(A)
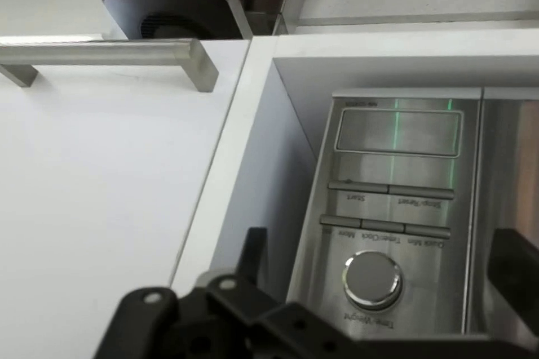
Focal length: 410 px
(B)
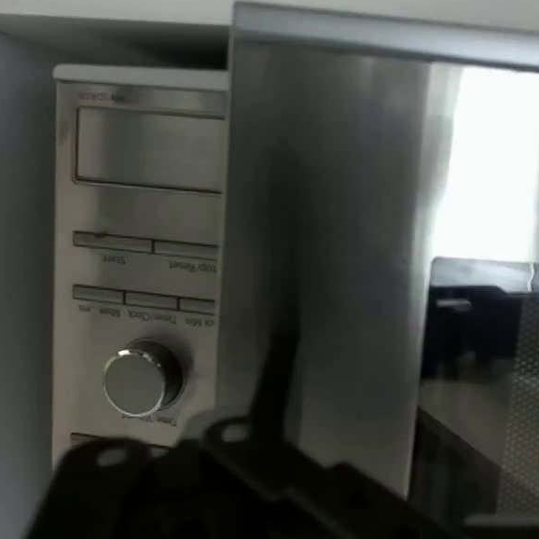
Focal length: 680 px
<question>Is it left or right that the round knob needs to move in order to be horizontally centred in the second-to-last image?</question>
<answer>left</answer>
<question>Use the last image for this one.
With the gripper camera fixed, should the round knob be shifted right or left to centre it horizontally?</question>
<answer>right</answer>
